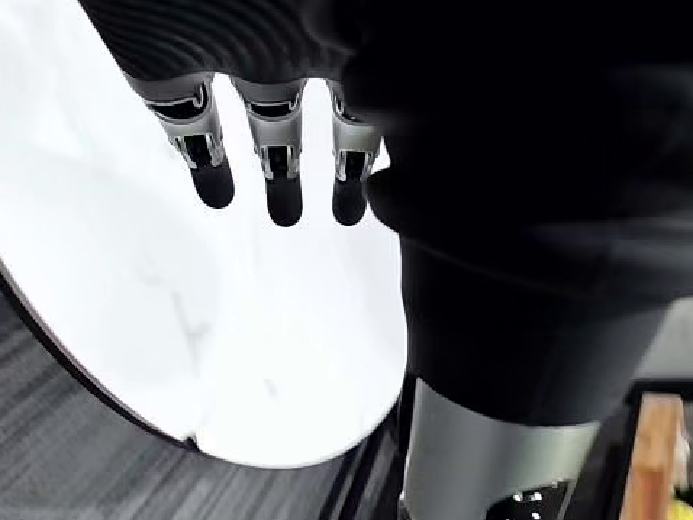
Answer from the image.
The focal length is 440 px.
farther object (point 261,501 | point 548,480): Point 261,501.
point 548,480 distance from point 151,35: 10.4 cm.
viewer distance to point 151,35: 8.4 cm.
